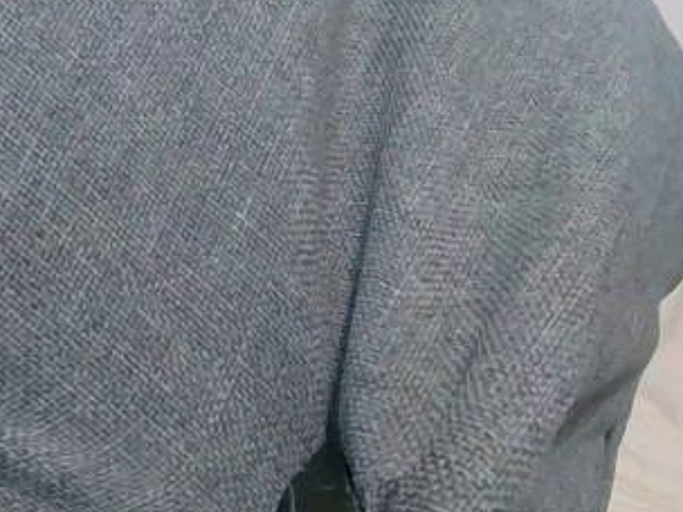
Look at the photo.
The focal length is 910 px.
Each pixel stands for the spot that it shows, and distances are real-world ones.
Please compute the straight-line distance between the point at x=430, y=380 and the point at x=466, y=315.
1.0 cm
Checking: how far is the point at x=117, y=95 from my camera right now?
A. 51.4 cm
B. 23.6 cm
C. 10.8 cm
C
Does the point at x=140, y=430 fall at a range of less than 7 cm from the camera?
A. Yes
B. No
B
